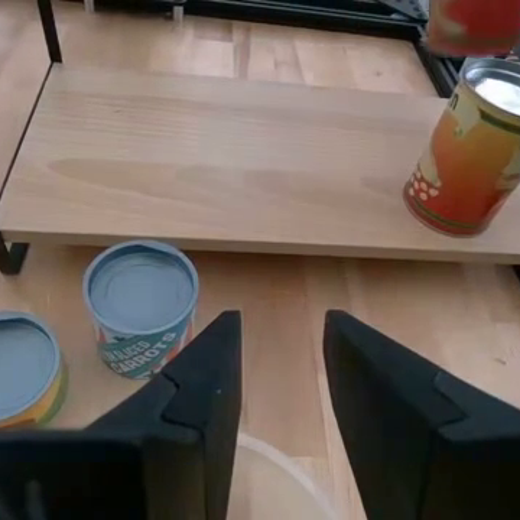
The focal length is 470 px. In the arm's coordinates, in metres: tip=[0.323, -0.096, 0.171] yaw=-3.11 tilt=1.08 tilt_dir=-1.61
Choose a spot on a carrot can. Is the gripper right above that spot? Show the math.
Carrot can: pixel (477, 28)
Spot straight below the gripper: below the picture
Error right in the picture ≈ 0.151 m
Error up in the picture ≈ 0.267 m
Picture right, in the arm's axes = (cos(yaw), sin(yaw)) = (cos(-3.11), sin(-3.11)) = (-1.000, -0.032)
Picture up, in the arm's axes = (-sin(yaw), cos(yaw)) = (0.032, -1.000)
Move = error right · picture right + error up · picture up = 0.151 · (-1.000, -0.032) + 0.267 · (0.032, -1.000) = (-0.142, -0.272) m
Goal = tip + move = (0.323, -0.096) + (-0.142, -0.272) = (0.181, -0.368) m
Length of the move = √((-0.142)² + (-0.272)²) = 0.307 m
Lined up (within 0.02 m)? 0.307 ≥ 0.02, so no
